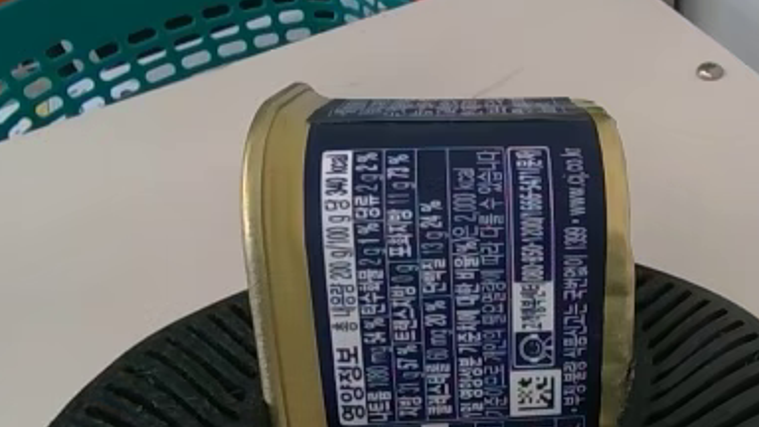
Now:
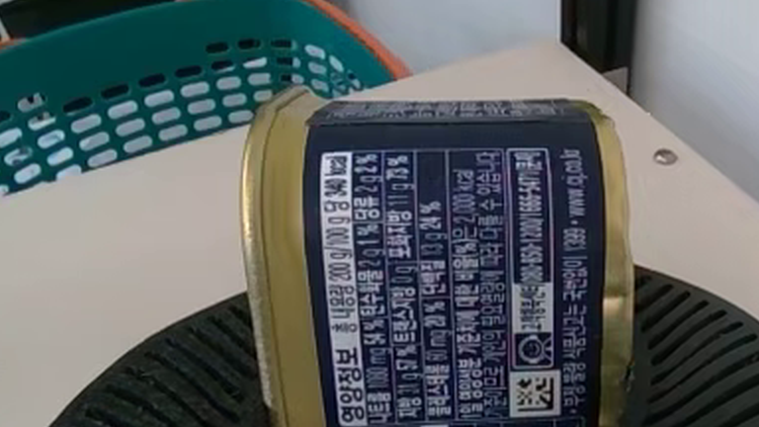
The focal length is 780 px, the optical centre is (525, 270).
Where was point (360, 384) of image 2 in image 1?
moved
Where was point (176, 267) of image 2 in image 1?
[169, 213]
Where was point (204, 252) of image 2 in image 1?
[199, 195]
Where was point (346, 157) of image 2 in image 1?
moved
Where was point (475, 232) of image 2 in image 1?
moved
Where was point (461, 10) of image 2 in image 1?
out of view
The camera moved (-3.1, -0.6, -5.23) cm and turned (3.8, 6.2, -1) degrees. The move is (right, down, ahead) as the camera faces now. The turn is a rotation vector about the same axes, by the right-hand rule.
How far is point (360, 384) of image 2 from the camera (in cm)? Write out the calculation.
Same point in image 1: it moved, so can't triangulate
Depth by eye ≈ 9.3 cm
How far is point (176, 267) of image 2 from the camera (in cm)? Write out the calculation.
Same point in image 1: (169, 213)
Lens distortion: small
Without the rotation = (169, 213) rotated by (-3.8, -6.2, 1) degrees = (63, 256)
Shift in x = 63 − 176 = -113 px
Pixels from centre = 63 − 525 = -462 px
Depth = (focal length × move right − pixels from centre × move ahead) / shift = (780 × (-3.1) − (-462) × (-5.23)) / (-113) = (-2418 − 2416.26) / (-113) = -4834.26 / (-113) = 42.8 cm
